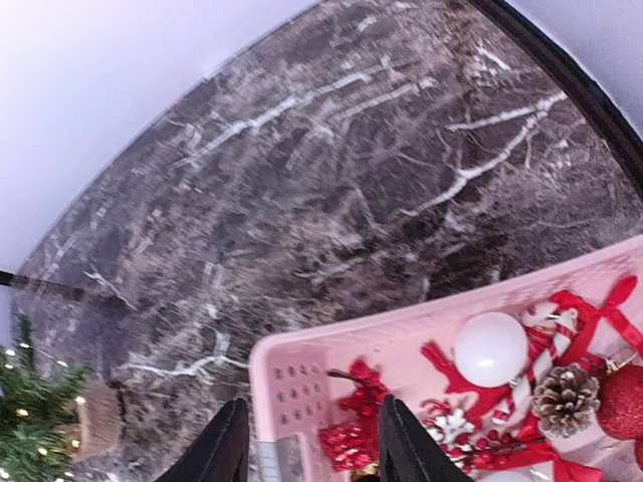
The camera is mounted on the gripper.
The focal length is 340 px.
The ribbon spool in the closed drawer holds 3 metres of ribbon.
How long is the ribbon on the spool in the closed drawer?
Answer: The ribbon is 3 metres long.
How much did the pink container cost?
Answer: I can't tell its price from the photo.
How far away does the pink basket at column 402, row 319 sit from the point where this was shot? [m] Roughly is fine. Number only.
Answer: 0.17
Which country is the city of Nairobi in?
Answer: Kenya
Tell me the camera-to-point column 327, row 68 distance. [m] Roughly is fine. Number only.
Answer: 0.34
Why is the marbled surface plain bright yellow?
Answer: It isn't; it's dark with white veins.
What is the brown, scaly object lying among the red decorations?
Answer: A pinecone
